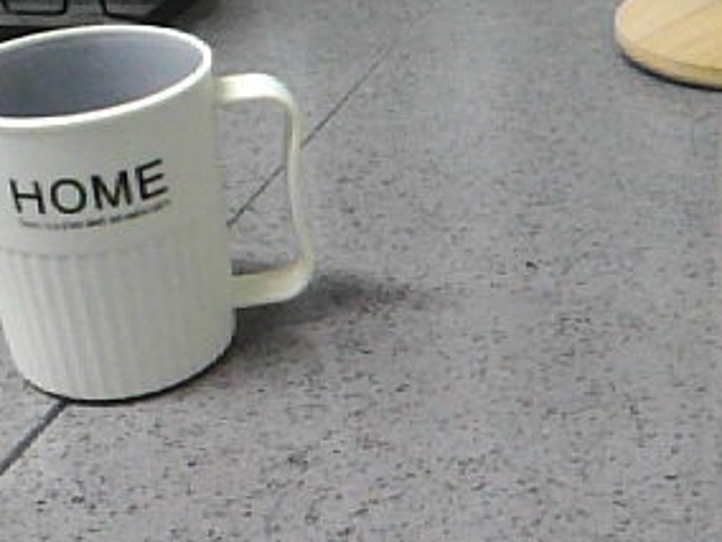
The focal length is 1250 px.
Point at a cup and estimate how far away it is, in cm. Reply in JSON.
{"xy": [80, 128], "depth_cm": 34.1}
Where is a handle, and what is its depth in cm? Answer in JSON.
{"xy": [275, 283], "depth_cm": 42.0}
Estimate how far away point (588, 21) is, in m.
0.655
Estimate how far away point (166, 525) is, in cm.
34.0
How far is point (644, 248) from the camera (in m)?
0.448
